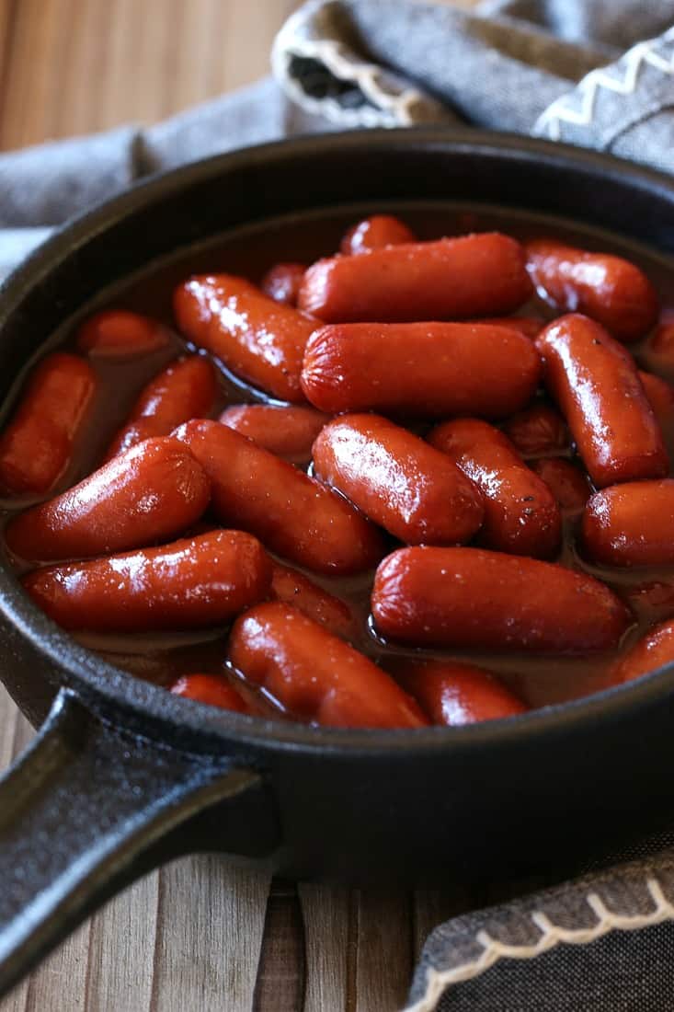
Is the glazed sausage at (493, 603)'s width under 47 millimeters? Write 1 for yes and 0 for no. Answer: 1
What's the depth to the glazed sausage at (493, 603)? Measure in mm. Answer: 391
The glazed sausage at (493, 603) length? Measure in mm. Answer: 50
